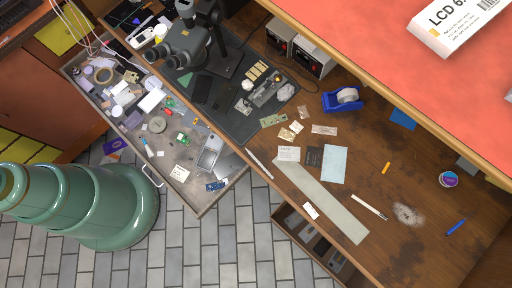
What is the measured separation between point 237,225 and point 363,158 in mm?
918

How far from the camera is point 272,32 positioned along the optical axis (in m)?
1.023

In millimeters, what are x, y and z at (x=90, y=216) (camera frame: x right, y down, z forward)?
(-693, 304, 1233)

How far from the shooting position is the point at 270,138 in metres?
1.012

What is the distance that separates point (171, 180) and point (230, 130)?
28.6cm

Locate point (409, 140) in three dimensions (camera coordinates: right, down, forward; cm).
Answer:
(51.0, -1.2, 97.9)

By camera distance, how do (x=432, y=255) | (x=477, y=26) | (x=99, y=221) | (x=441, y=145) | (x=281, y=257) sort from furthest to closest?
(x=281, y=257) > (x=99, y=221) > (x=441, y=145) > (x=432, y=255) > (x=477, y=26)

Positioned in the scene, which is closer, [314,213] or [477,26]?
[477,26]

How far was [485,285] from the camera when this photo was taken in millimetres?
761

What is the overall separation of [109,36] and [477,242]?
5.042 ft

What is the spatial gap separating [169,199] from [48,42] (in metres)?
0.972

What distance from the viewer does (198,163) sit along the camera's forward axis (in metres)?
1.073

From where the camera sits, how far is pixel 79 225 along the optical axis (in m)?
1.218

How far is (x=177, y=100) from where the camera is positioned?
1160 millimetres

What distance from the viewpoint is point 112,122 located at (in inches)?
44.39

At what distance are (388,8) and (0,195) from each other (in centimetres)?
119.1

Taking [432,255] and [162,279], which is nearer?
[432,255]

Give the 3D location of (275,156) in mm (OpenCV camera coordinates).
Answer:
(66, 42, 993)

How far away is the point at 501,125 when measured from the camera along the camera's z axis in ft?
1.669

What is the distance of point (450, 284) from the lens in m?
0.848

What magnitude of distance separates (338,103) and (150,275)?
1.350 meters

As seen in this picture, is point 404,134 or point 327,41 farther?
point 404,134

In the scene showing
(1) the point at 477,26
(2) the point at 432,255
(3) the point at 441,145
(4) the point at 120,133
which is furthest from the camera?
(4) the point at 120,133
